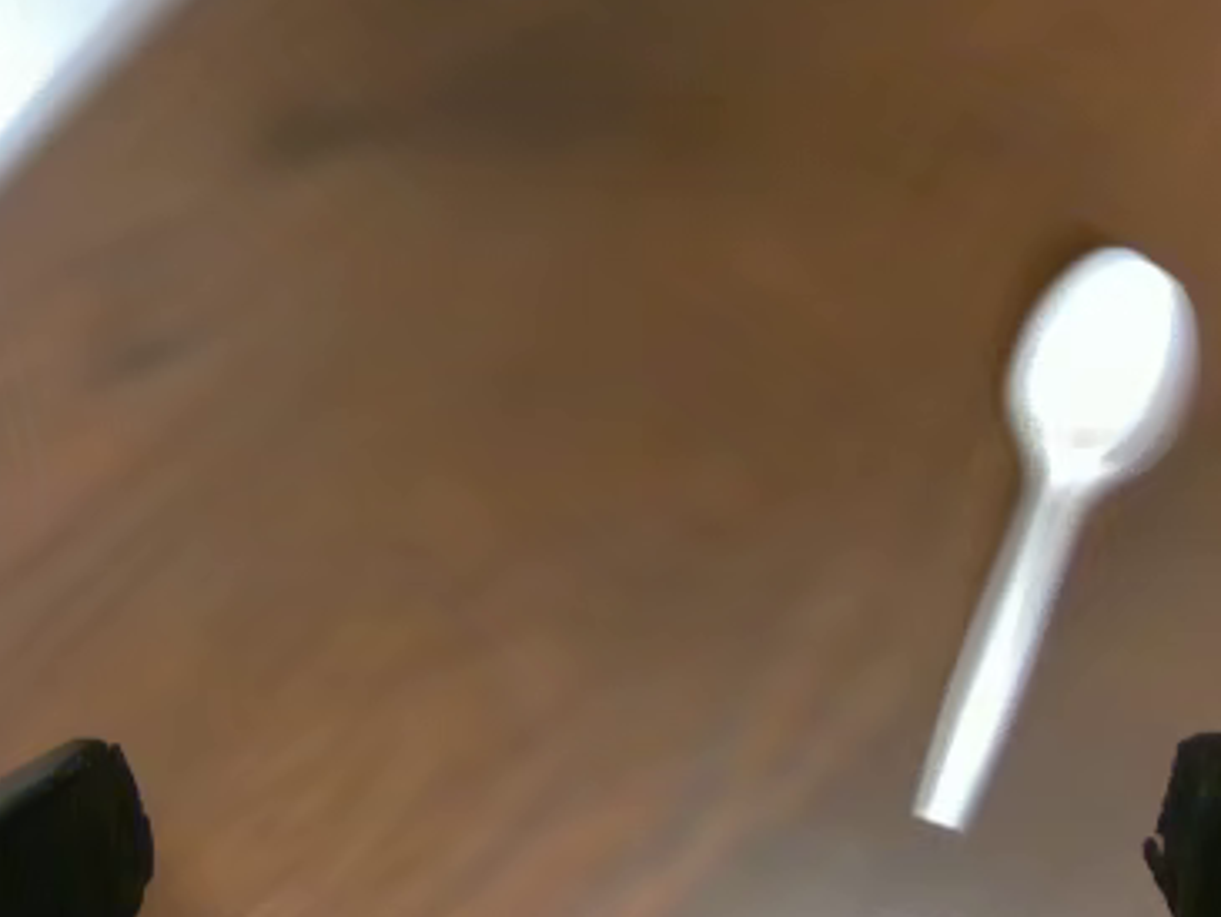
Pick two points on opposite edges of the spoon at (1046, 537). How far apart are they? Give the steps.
Actual size ≈ 17.2 cm
Edge pixels: (950, 828), (1139, 260)
Size in pixels = √((1139 - 950)² + (828 - 260)²) = 599 px
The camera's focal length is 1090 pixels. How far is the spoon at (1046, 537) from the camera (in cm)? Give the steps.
Depth = focal length · actual size / size in pixels = 1090 · 17.2 / 599 = 31.3 cm
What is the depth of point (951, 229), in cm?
32.9
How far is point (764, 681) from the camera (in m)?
0.33
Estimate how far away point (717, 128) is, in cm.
34.8
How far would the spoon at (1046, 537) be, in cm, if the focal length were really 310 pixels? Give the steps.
Depth = focal length · actual size / size in pixels = 310 · 17.2 / 599 = 8.9 cm
